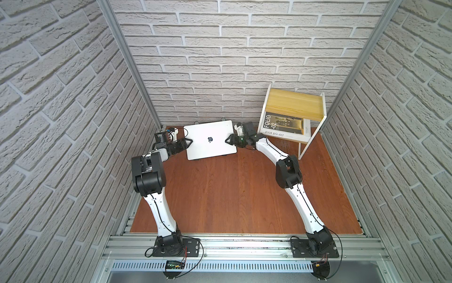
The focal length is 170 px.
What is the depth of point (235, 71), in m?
0.95
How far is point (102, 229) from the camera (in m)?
0.73
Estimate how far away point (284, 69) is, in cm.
93.7
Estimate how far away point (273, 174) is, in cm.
99.5
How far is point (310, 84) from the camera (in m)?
1.01
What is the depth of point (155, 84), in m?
1.01
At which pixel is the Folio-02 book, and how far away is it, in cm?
(274, 124), 96.6 cm
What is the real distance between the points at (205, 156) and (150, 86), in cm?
52.8
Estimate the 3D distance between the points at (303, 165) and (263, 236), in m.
0.48
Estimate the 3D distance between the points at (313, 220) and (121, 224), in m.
0.90
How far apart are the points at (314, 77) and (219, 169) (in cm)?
76.2
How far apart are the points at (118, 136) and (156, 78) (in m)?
0.39
